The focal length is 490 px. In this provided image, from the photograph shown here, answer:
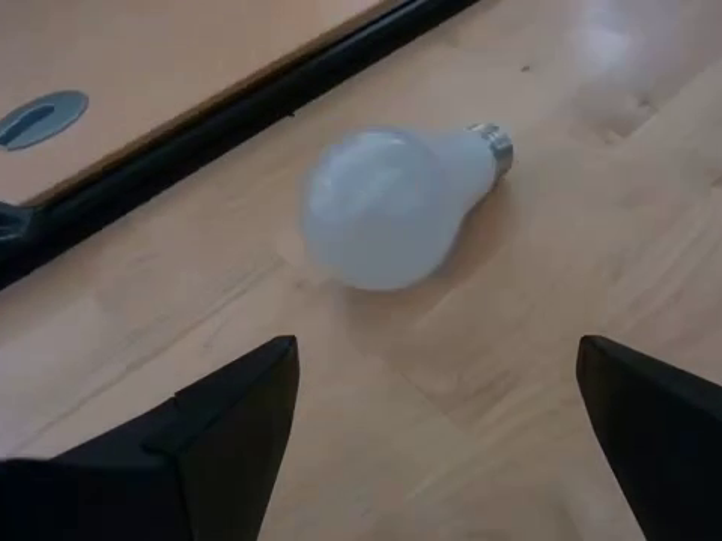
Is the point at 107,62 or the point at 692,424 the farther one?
the point at 107,62

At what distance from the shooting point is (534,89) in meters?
0.249

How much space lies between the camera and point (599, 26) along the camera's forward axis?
28.2cm

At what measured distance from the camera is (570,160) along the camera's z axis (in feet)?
0.669

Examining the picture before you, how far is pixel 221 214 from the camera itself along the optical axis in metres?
0.222

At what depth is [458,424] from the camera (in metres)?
0.133

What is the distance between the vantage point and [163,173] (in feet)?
0.854

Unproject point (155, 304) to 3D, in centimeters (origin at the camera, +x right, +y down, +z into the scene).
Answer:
(-7.7, 1.3, 18.9)

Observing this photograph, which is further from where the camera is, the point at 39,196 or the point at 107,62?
the point at 107,62

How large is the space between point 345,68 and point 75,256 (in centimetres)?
18.7

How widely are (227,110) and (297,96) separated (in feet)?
0.141

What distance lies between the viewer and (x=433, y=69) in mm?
284

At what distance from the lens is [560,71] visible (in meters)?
0.257

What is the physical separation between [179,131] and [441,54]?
6.30 inches

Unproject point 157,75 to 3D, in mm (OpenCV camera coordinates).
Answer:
(-139, -134, 344)

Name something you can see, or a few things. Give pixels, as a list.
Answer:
- lightbulb (394, 200)

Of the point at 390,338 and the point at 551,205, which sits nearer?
the point at 390,338

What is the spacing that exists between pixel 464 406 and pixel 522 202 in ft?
0.306
